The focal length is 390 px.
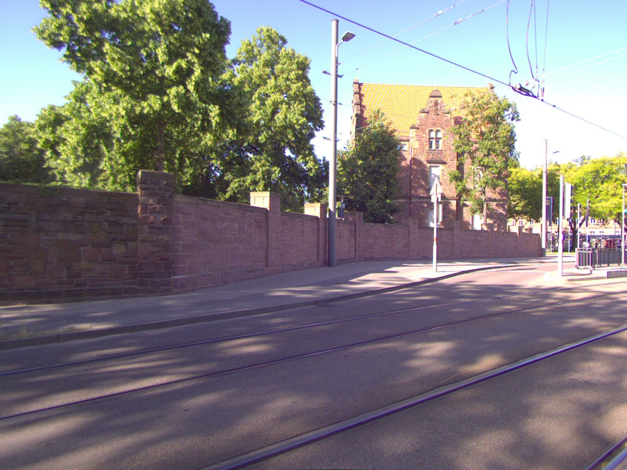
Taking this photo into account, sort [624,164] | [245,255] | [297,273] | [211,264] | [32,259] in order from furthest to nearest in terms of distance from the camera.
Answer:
[624,164] > [297,273] > [245,255] > [211,264] > [32,259]

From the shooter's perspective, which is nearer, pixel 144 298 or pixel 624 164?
pixel 144 298

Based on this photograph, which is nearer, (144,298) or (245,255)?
(144,298)

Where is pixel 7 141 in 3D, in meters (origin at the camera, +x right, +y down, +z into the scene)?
(-46.09, -13.61, 61.11)

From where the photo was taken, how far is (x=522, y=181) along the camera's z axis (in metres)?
57.2

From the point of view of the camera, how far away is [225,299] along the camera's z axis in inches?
336

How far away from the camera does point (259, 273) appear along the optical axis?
493 inches

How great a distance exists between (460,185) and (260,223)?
30889mm

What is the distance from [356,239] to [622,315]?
569 inches

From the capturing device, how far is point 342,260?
1933 centimetres

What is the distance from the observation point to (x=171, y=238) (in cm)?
941

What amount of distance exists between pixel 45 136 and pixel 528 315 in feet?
63.6

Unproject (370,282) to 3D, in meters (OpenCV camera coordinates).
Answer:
(1.75, 1.40, 11.81)

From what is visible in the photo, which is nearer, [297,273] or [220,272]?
[220,272]

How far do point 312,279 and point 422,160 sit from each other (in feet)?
113

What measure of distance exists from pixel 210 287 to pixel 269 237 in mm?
3442

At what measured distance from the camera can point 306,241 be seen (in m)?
15.9

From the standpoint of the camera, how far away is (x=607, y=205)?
145ft

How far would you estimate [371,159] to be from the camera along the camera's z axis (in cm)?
2601

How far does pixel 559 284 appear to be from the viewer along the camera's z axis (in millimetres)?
12778

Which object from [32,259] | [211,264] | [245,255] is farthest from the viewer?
[245,255]

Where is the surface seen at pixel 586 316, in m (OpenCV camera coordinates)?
(5.45, 1.57, 7.41)

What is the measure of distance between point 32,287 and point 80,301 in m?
0.91
